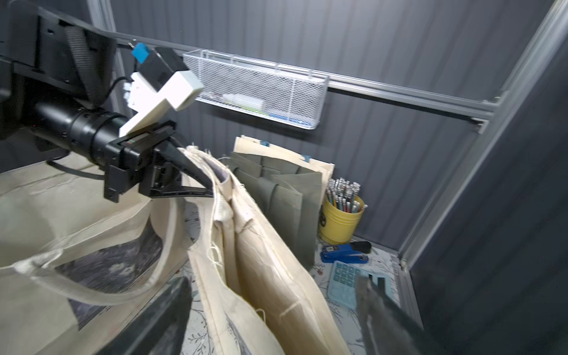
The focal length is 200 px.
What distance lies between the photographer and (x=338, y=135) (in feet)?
1.950

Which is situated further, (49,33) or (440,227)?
(440,227)

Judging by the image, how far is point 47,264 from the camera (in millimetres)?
221

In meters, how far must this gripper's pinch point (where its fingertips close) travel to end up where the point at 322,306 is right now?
0.069

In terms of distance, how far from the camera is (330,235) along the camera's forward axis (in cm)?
60.9

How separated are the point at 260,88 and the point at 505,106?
1.826 feet

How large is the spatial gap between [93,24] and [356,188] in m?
1.010

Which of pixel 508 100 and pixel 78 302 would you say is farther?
pixel 508 100

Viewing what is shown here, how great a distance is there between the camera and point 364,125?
56.1cm

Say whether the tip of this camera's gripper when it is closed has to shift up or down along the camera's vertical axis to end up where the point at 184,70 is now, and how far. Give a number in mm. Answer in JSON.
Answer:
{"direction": "up", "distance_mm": 148}

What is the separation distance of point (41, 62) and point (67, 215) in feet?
1.187

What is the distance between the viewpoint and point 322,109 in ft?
1.900

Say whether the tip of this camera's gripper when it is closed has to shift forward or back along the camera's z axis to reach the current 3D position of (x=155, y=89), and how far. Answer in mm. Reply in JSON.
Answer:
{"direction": "forward", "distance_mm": 99}

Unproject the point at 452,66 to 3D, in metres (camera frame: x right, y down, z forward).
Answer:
(0.402, -0.228, 0.450)

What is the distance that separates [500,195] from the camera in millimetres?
413

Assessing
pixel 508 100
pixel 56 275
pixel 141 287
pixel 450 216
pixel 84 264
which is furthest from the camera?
pixel 450 216

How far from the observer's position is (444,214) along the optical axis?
0.565m

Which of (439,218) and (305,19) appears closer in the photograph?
(305,19)

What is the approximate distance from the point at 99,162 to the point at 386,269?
0.720 m

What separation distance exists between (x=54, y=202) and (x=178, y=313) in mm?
503

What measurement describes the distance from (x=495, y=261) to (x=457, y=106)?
0.317 m

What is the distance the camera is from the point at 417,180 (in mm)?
576

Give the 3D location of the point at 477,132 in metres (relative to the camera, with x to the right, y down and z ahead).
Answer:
(0.486, -0.092, 0.476)

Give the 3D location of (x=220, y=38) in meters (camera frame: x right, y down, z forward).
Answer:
(-0.162, -0.375, 0.588)

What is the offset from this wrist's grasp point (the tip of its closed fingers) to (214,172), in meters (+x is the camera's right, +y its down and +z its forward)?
(-0.069, -0.052, 0.130)

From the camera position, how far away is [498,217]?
405mm

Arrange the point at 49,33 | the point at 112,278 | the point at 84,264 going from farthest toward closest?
the point at 112,278 > the point at 84,264 > the point at 49,33
